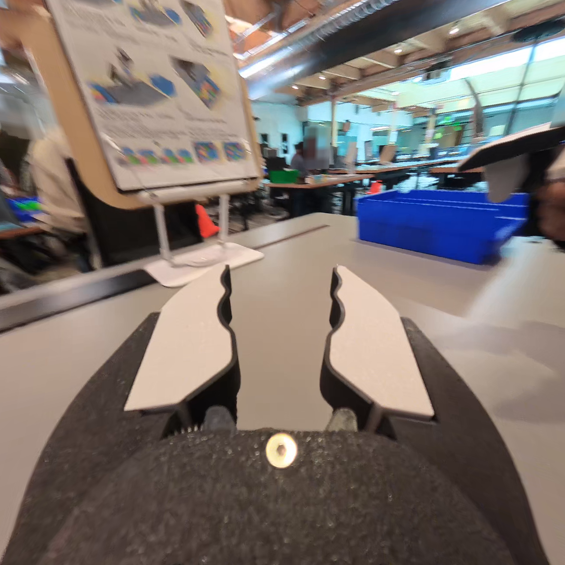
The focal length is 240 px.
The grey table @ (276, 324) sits 32.2cm from the camera.
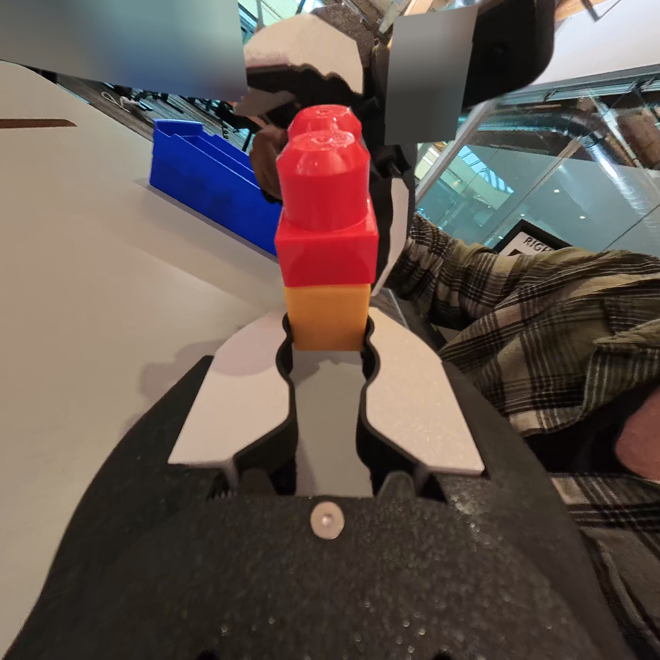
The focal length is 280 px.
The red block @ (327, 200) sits 7.7cm from the camera.
